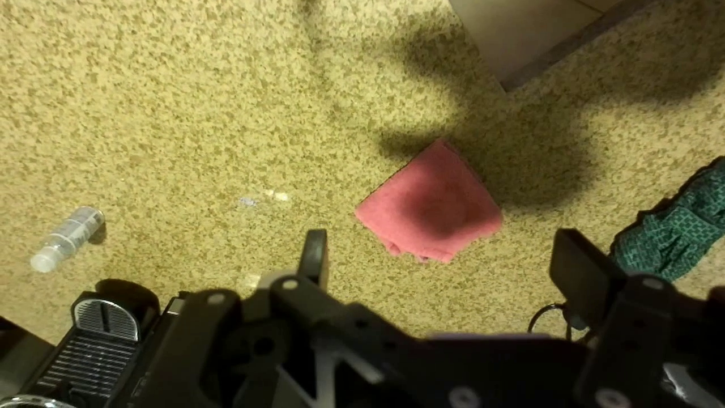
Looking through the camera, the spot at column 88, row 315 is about 0.57 m away.
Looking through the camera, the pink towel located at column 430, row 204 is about 0.47 m away.
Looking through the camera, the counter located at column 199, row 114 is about 0.46 m away.
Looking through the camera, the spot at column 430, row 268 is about 0.58 m away.
